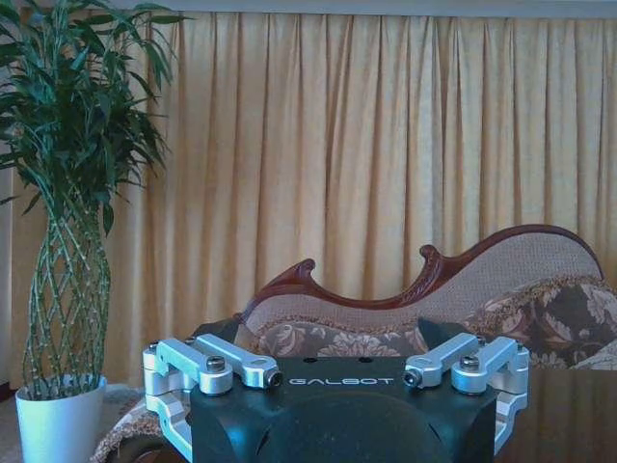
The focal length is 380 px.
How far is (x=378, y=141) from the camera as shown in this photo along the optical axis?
7.549 ft

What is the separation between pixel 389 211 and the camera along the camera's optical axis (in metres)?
2.282

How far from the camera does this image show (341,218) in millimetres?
2319

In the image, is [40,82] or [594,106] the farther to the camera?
[594,106]

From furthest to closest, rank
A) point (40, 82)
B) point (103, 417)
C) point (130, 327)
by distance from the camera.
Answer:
point (130, 327) → point (103, 417) → point (40, 82)

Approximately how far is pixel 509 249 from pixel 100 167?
72.57 inches

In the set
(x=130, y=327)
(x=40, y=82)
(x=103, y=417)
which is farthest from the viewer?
(x=130, y=327)

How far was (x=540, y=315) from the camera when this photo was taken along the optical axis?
4.798ft

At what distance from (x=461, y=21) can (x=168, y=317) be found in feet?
8.257

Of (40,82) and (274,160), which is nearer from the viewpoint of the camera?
(40,82)

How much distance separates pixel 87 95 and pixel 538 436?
1.802 m

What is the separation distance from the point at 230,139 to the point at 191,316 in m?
1.101

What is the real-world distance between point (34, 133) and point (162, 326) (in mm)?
1234

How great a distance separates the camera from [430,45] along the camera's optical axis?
2277 millimetres

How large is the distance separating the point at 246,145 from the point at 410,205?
1052 mm

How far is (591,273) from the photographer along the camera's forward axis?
5.525 ft

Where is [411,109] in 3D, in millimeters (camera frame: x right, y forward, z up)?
(609, 2290, 765)

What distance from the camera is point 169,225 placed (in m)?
2.279

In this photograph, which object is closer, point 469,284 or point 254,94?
point 469,284

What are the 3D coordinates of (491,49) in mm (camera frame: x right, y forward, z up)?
(1115, 2326, 1150)

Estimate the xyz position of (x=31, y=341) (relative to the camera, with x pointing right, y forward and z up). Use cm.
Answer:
(-113.4, 153.2, -43.0)

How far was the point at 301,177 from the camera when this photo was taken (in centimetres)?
230.6

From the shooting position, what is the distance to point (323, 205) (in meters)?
2.264
